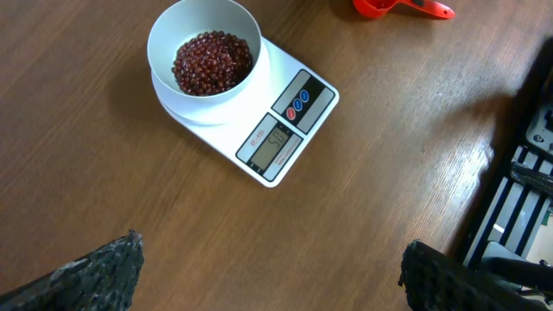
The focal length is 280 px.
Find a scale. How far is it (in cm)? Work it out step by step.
Location: (257, 128)
Endpoints: (205, 142), (276, 47)
Apparent span = √((276 - 205)² + (142 - 47)²) = 119 px
Real span ≈ 15.2 cm
Distance from the camera = focal length × real span / apparent span = 280 × 15.2 / 119 = 35.8 cm
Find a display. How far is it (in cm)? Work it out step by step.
Location: (275, 142)
Endpoints: (257, 165), (283, 131)
Apparent span = √((283 - 257)² + (165 - 131)²) = 43 px
Real span ≈ 5.3 cm
Distance from the camera = focal length × real span / apparent span = 280 × 5.3 / 43 = 34.5 cm
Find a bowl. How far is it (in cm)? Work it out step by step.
Location: (193, 17)
Endpoints: (147, 51), (259, 51)
Apparent span = 259 - 147 = 112 px
Real span ≈ 11.9 cm
Distance from the camera = focal length × real span / apparent span = 280 × 11.9 / 112 = 29.8 cm
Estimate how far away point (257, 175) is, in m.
0.335
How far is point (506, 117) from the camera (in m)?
0.375
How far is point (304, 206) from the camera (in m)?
0.346
